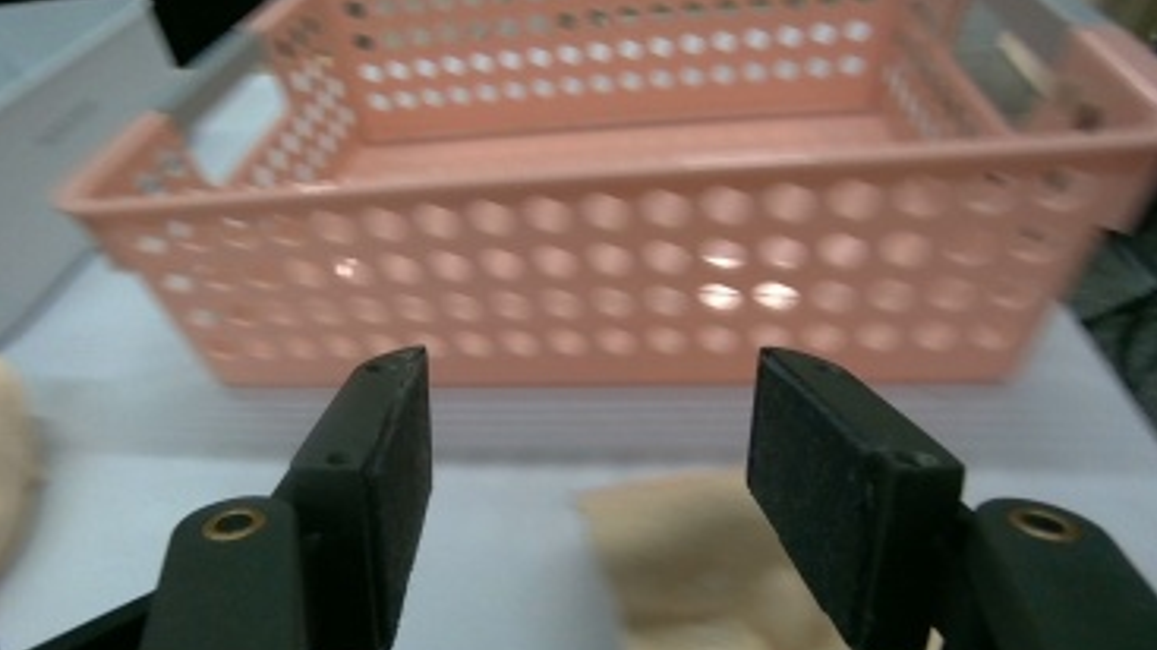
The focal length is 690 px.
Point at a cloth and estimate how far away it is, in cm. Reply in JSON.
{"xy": [688, 613], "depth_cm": 16.7}
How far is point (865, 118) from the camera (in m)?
0.33
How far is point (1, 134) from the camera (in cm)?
28.4
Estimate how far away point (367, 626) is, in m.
0.07
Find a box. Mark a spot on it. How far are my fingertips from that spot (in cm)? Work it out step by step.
Where the fingertips would meet: at (591, 402), depth ≈ 11.2 cm
Box: at (688, 269), depth ≈ 18.6 cm
Forward = object depth − fingertip depth = 18.6 − 11.2 = 7.4 cm
Right of the fingertips ≈ 3.2 cm
Down from the fingertips ≈ -3.2 cm
Distance = √(forward² + right² + down²) = √(7.4² + 3.2² + (-3.2)²) = 8.7 cm
